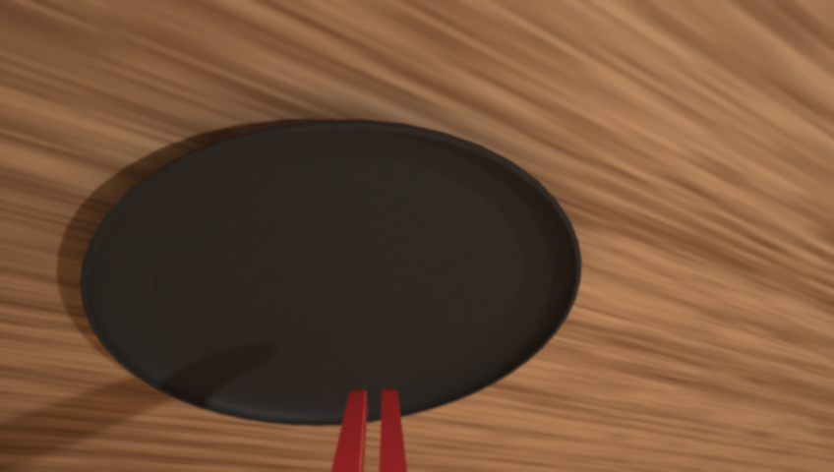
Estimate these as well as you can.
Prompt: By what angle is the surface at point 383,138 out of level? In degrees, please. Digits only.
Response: 21

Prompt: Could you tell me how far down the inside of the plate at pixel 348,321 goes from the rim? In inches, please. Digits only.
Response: 0.3

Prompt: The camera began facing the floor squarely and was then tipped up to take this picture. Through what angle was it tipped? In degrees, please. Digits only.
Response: 47

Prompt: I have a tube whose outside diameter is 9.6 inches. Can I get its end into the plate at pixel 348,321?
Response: No.

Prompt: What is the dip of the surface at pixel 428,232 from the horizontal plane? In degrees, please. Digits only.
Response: 0

